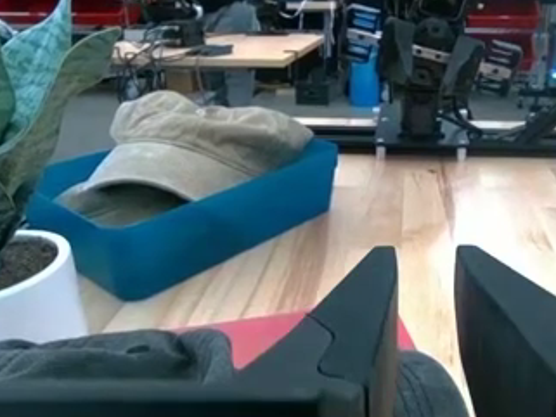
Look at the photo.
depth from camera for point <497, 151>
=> about 729 mm
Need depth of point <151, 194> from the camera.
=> about 504 mm
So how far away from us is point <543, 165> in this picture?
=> about 688 mm
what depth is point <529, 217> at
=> about 550 mm
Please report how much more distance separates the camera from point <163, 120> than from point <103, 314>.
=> about 105 mm
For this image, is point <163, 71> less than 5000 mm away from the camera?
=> yes
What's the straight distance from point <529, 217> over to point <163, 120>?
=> about 379 mm
